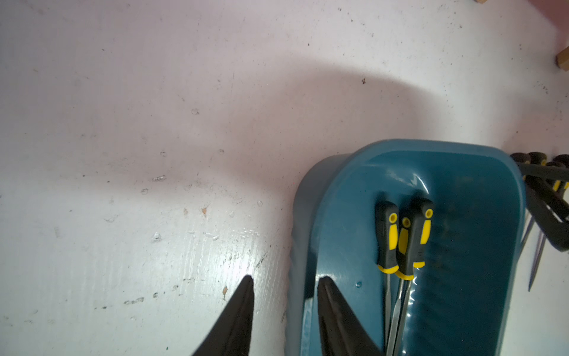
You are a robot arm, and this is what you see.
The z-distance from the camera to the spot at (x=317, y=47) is 14.9 centimeters.
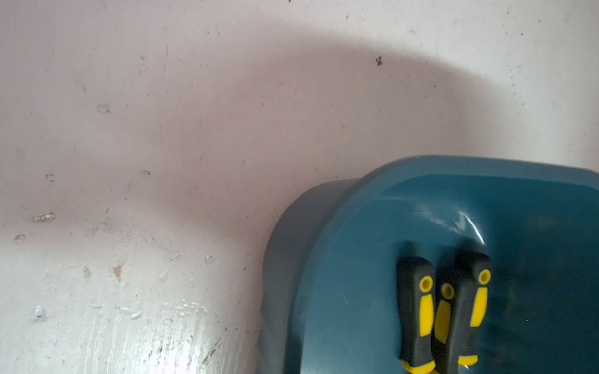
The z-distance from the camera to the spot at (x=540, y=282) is 19.6 centimeters.
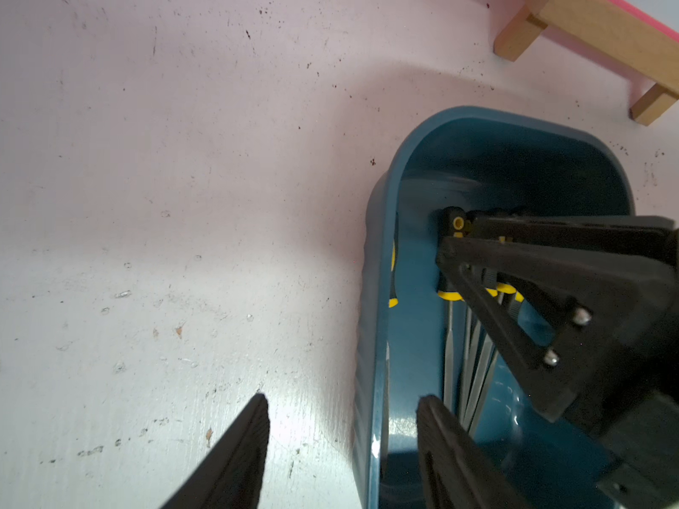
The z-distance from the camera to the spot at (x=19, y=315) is 15.0 centimeters.
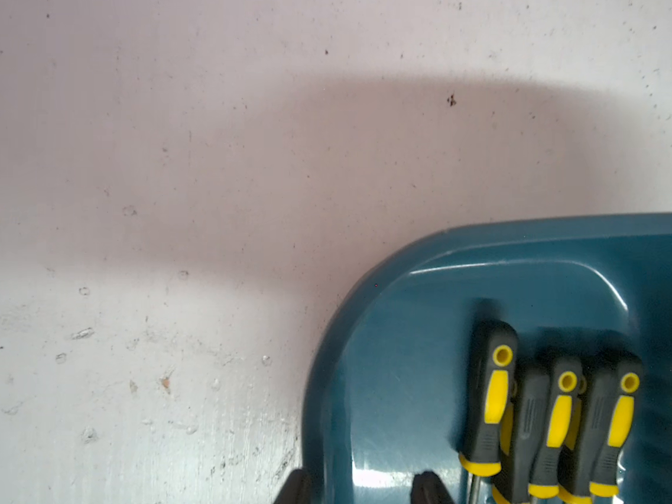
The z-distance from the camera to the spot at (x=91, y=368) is 15.7 centimeters.
